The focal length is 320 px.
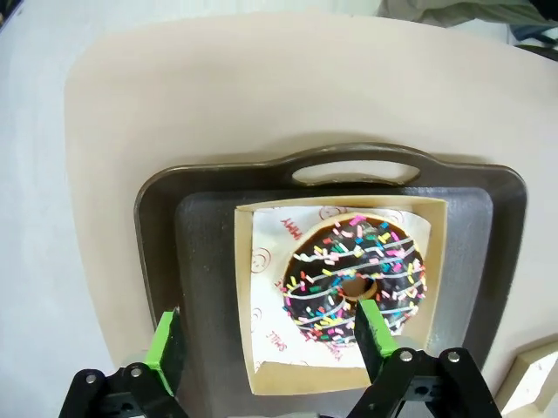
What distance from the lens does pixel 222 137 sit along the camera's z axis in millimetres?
206

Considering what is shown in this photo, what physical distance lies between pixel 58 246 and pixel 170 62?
1.276 m

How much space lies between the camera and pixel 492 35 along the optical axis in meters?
0.752

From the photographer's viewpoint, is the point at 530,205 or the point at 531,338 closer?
the point at 530,205

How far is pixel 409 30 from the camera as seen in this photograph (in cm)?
18.9

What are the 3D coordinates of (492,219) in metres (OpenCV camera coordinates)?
(0.178, 0.005, 0.221)

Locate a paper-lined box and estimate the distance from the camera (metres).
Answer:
[261, 348], 0.227 metres

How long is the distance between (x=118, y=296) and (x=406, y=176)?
0.245 meters

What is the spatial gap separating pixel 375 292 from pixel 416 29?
18.9 cm

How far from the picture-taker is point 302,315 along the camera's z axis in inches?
7.62

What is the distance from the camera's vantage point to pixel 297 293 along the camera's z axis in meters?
0.190

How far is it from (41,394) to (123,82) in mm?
2182

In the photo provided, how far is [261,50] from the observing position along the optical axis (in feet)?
0.633

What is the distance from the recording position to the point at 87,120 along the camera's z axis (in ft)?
0.656

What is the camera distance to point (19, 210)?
1.063 metres

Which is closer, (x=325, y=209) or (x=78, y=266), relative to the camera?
(x=325, y=209)

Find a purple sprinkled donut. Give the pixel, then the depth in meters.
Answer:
[357, 275], 0.183 meters

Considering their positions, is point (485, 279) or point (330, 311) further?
point (485, 279)

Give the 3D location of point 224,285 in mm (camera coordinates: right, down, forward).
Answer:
(-40, 53, 229)
